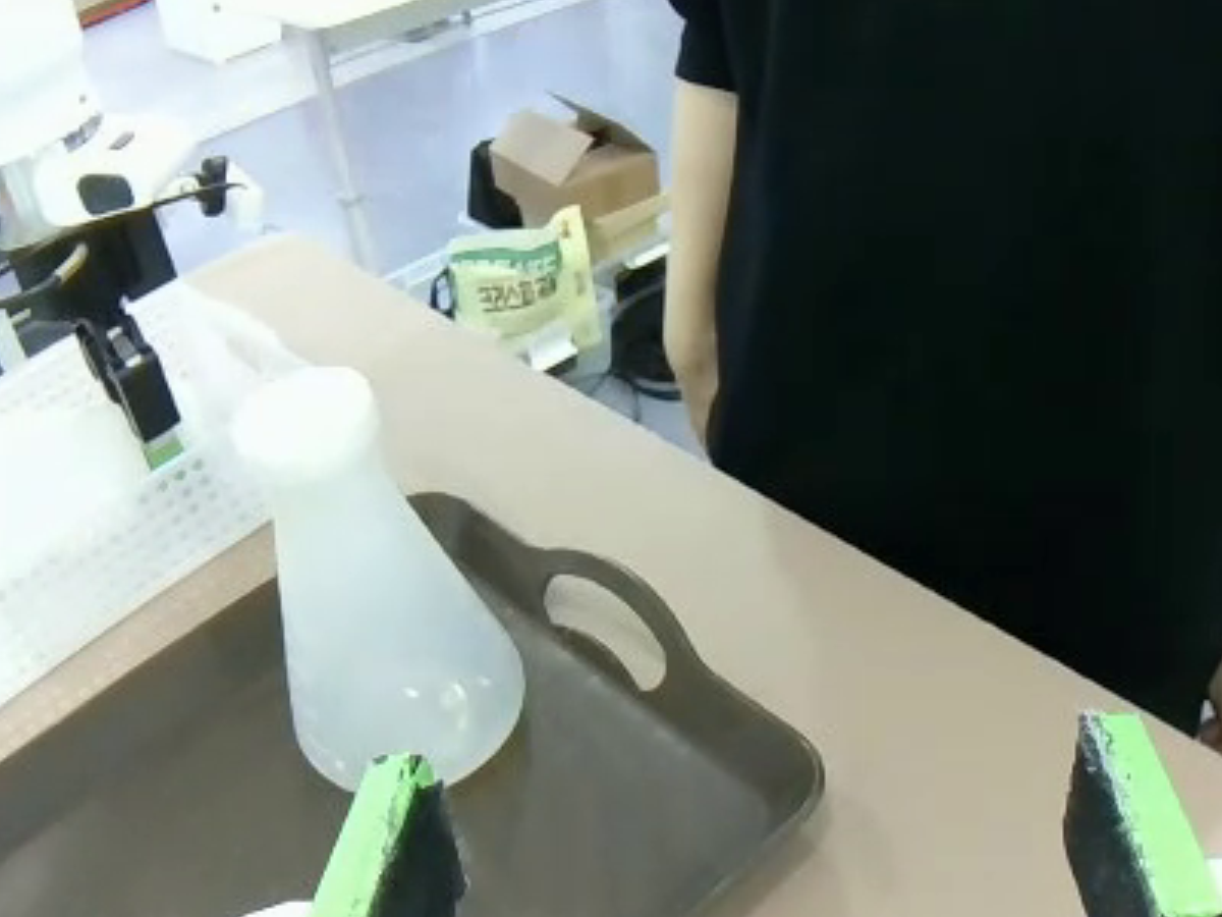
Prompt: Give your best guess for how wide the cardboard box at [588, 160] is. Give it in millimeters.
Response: 317 mm

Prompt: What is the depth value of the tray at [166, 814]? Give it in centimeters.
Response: It's 43.9 cm away.

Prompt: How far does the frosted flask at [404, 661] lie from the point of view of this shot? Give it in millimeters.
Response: I'd estimate 413 mm.

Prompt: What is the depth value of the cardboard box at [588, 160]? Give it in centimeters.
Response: 224.0 cm or so.

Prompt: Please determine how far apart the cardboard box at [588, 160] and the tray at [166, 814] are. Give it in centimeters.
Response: Around 199.9 cm.

